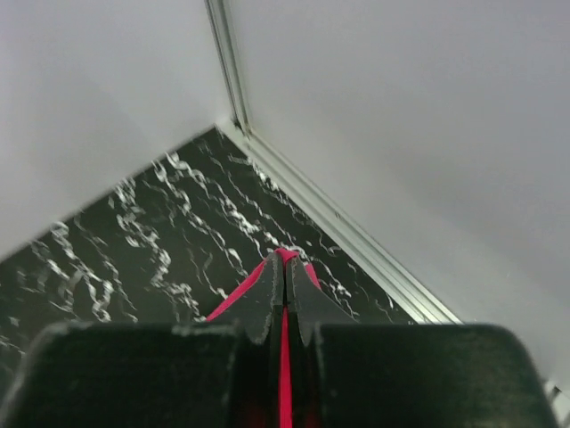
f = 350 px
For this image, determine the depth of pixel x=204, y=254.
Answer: 623 millimeters.
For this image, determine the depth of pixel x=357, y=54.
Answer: 402 millimeters.
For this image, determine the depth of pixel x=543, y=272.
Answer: 376 millimeters.
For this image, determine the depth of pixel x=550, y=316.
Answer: 407 millimeters.
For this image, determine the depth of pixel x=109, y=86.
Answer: 560 millimeters.
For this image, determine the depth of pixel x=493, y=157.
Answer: 340 millimeters.
